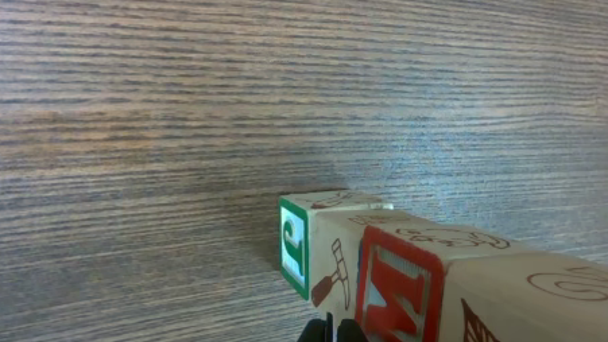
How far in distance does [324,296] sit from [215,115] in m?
0.07

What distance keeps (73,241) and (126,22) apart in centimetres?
6.9

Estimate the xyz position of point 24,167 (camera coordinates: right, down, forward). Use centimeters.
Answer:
(-8.0, -0.1, 13.1)

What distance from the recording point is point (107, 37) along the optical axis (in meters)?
0.14

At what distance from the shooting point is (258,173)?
0.15m

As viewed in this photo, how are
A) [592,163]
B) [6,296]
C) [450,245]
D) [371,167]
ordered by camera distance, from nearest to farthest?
[450,245], [6,296], [371,167], [592,163]

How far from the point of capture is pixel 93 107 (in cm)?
13.6

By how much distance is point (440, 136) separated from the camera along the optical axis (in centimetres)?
18.2

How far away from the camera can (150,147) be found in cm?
14.2

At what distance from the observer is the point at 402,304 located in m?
0.09

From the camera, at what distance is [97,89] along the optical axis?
0.445ft

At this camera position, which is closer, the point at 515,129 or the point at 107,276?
the point at 107,276

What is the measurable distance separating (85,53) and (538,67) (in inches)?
7.34

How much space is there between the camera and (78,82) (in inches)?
5.27

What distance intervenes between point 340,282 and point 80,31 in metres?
0.10

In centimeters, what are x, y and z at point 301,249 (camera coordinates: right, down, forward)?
(-0.1, 2.5, 13.8)

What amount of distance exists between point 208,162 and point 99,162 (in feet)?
0.11

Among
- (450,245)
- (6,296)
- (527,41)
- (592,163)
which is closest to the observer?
(450,245)

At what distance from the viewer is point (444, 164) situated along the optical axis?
0.603 ft

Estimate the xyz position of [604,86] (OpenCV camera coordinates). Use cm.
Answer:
(15.6, -4.4, 21.6)

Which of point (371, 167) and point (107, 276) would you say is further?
point (371, 167)

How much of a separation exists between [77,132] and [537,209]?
19.8 cm
